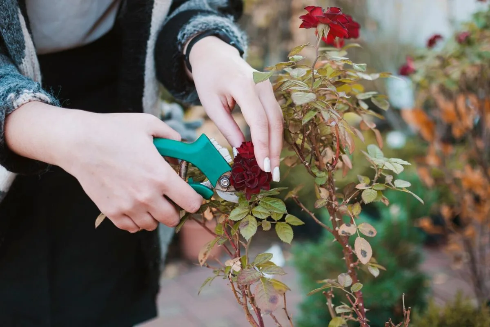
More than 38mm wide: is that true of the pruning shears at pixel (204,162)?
Yes.

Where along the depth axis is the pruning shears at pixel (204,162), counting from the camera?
796mm.

